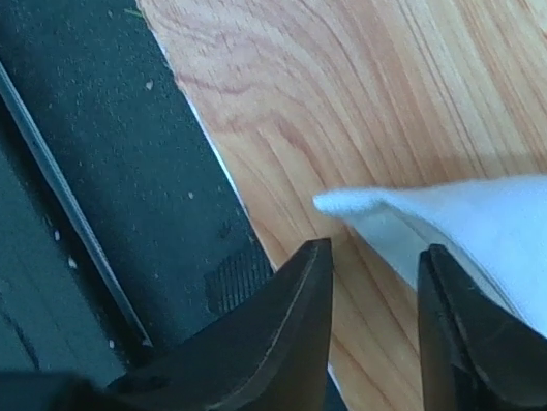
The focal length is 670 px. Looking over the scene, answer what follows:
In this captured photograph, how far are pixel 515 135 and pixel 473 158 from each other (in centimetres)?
1.1

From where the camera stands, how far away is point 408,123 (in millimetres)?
149

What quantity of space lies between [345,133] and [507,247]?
0.044 metres

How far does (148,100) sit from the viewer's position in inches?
6.76

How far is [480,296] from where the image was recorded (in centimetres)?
10.6

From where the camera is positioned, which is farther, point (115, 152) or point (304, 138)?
point (115, 152)

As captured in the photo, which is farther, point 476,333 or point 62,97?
point 62,97

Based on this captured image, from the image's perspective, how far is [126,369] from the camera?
0.529ft

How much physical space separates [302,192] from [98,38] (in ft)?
0.210

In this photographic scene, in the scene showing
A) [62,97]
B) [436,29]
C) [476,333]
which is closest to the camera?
[476,333]

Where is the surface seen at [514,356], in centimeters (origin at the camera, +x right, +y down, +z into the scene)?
(3.0, 1.9, 8.1)

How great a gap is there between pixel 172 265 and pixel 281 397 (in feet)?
0.298

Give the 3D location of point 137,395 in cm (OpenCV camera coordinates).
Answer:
(-1.4, 2.0, 7.5)

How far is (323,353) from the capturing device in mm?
143

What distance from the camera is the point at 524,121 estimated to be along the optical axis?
0.147 m

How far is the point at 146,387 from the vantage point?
0.077m

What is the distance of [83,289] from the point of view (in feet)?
0.522

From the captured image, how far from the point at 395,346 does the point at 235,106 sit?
67 mm

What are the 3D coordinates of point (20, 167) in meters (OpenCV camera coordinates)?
(-0.055, -0.009, 0.158)

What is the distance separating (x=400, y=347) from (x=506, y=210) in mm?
41

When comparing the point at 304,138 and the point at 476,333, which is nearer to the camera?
the point at 476,333

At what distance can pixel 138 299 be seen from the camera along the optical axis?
0.177 meters

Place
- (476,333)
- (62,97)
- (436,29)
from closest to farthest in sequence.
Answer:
(476,333)
(436,29)
(62,97)
